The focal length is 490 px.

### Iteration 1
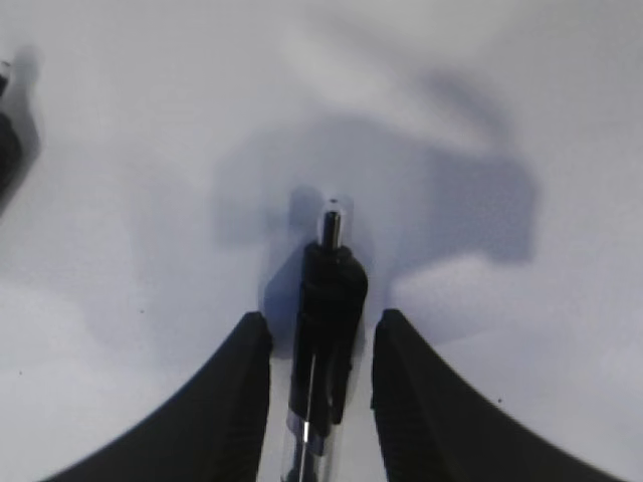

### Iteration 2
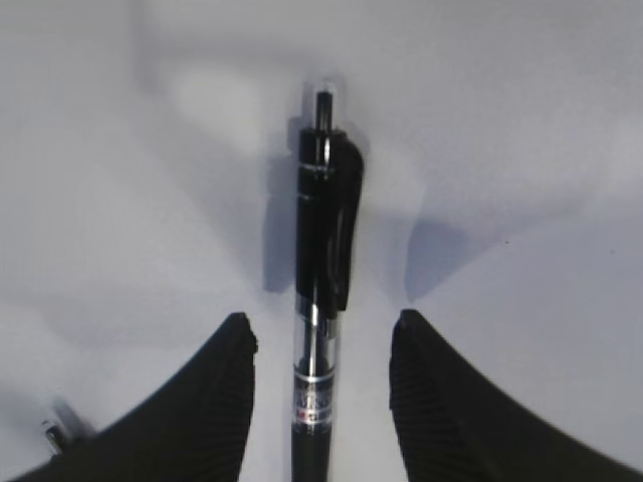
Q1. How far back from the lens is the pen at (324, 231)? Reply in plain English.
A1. From the viewpoint of this photo, the pen at (324, 231) is 122mm away.

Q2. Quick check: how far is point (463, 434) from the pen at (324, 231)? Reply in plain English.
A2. From point (463, 434) to the pen at (324, 231) it is 62mm.

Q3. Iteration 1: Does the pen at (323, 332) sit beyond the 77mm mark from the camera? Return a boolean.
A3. True

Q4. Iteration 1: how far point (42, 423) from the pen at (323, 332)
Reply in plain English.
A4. Point (42, 423) and the pen at (323, 332) sit about 83mm from each other.

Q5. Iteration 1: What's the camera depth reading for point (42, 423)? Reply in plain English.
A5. Point (42, 423) has a depth from the camera of 134mm.

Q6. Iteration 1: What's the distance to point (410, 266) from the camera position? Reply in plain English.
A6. Measured from the camera, point (410, 266) is 122mm away.

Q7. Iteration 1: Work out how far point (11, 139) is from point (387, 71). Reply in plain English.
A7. The actual distance between point (11, 139) and point (387, 71) is close to 81mm.

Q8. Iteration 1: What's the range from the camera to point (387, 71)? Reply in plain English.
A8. The distance between the camera and point (387, 71) comes out to 108mm.

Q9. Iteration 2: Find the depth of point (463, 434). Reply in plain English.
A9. The estimated depth of point (463, 434) from the camera is 70mm.

